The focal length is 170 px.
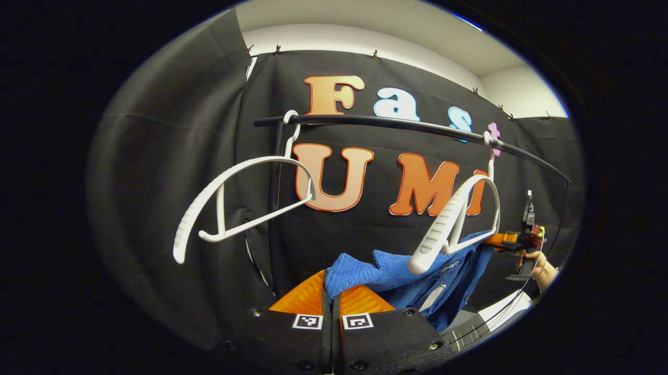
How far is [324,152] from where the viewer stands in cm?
64.2

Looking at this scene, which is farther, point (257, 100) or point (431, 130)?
point (257, 100)

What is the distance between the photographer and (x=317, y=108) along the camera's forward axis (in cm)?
61.9

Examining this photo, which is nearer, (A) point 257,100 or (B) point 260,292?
(A) point 257,100

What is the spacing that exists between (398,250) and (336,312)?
0.759 m

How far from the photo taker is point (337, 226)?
0.701 metres

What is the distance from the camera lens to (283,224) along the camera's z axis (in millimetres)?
720

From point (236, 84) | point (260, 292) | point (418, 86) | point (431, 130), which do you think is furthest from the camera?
point (260, 292)

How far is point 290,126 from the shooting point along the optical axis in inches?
10.37

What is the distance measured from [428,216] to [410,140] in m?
0.406

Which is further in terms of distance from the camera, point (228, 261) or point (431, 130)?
point (228, 261)

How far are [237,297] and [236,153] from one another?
78.4 centimetres

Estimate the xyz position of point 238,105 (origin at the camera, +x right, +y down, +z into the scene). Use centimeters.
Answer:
(-43.9, -44.1, 58.8)

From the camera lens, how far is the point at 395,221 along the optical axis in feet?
2.260

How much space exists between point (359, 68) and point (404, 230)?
0.924 metres

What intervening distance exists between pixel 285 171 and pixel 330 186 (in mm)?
207

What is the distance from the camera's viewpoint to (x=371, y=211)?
26.89 inches

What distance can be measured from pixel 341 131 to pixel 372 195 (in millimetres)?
320

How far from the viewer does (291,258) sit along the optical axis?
755 mm

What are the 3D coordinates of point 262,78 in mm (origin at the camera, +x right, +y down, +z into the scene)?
(-355, -634, 598)

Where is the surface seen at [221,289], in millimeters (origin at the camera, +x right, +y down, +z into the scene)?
(-468, 478, 454)

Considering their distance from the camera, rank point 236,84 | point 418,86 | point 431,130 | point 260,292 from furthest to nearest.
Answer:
point 260,292, point 418,86, point 236,84, point 431,130

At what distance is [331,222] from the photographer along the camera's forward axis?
69.9 cm
